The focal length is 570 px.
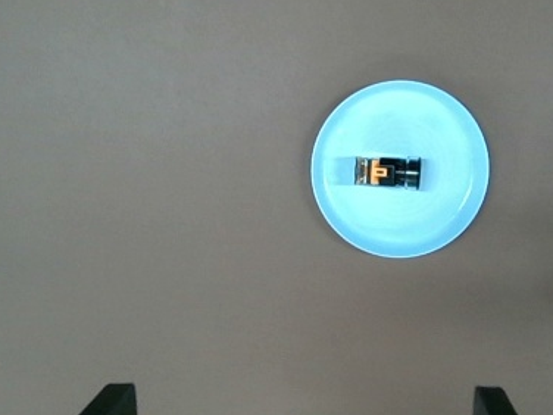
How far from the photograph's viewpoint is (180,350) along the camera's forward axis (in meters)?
0.663

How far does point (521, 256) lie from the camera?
598mm

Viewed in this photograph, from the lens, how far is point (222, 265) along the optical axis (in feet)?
2.113

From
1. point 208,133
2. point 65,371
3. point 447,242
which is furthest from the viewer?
point 65,371

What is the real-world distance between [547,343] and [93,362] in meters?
0.515

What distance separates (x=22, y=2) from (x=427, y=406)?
2.056 feet

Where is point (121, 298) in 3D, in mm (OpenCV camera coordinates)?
(-173, 101, 664)

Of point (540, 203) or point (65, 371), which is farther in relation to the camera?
point (65, 371)

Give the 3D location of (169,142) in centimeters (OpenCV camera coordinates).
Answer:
(-11.4, -7.1, 63.5)

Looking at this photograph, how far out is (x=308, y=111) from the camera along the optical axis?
2.004ft

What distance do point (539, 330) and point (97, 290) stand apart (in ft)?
1.626

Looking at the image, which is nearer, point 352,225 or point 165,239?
point 352,225

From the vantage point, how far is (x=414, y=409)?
2.080ft

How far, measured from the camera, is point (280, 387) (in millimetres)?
652

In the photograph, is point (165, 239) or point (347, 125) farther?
point (165, 239)

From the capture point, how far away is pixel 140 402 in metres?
0.677

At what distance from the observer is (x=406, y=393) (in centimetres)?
63.3

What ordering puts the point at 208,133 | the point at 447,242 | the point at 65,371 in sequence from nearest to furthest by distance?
1. the point at 447,242
2. the point at 208,133
3. the point at 65,371

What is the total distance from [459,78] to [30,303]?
21.23 inches

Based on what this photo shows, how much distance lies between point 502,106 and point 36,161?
511 millimetres

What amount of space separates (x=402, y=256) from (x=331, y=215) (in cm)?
8.7

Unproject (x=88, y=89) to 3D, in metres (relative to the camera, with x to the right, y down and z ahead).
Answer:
(-0.201, -0.128, 0.640)

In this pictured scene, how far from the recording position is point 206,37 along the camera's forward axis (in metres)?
0.616
